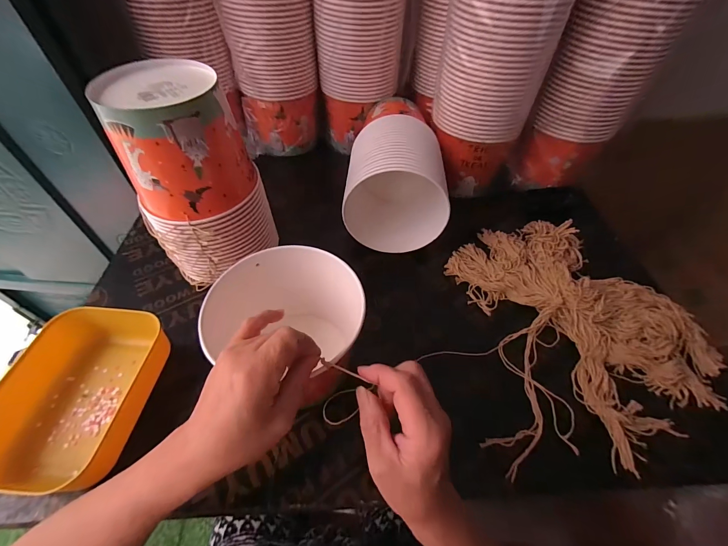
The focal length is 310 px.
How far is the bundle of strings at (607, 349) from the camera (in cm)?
45.3
